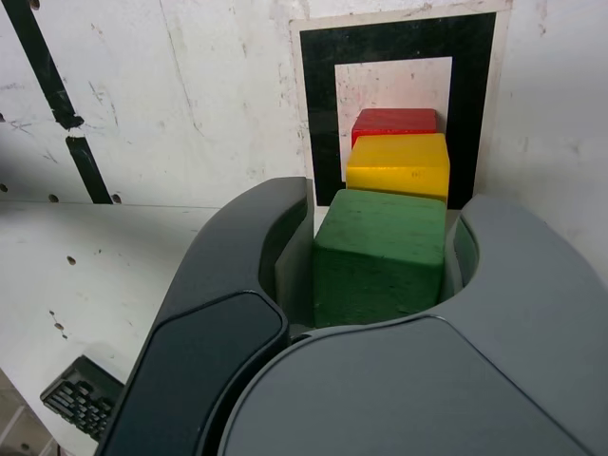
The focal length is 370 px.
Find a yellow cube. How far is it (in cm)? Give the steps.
Position in the image: (391, 163)
Edges: (350, 154), (448, 168)
Apparent span = sqrt((448 - 350)^2 + (168 - 154)^2) = 99 px
Physical span: about 3.9 cm
Depth = focal length * physical span / apparent span = 370 * 3.9 / 99 = 14.6 cm
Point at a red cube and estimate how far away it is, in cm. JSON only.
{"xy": [372, 123], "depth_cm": 18.5}
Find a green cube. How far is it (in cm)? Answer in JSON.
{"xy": [389, 279], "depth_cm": 10.8}
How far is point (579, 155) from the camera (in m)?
0.196
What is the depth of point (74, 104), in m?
0.259
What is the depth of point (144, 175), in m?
0.275
